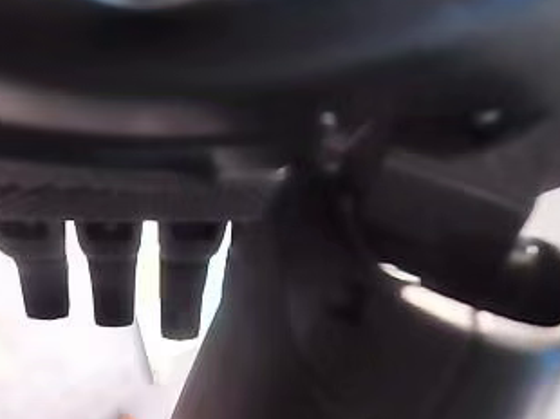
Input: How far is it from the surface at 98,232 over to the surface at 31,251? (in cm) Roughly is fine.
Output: 2 cm
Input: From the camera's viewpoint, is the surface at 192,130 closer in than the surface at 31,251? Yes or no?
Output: Yes
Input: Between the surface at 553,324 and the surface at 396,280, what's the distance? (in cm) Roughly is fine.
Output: 2 cm
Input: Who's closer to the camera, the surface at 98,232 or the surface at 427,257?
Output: The surface at 427,257
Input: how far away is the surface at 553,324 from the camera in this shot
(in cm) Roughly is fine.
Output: 6 cm
